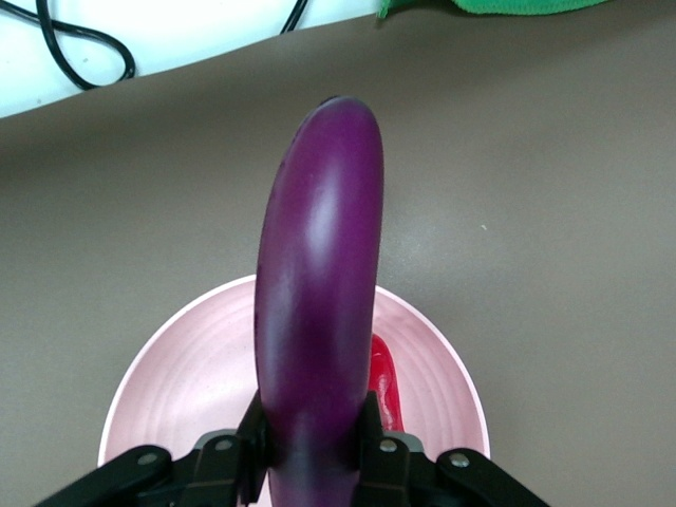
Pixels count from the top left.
Not the pixel distance, the real one: how far is the eggplant at pixel (322,285) from the pink plate at pixel (189,365)? Give it in cm. Leave out the unit.
14.3
How far does the camera sit from the eggplant at pixel (322,285)? Give it in cm. Leave out the unit.
11.3
depth of the pink plate at pixel (189,365)
Give it in cm. Leave out the unit.
22.2
Tell me the distance between the camera and pixel (64,397). Give it in cm. Leave out the unit.
22.6
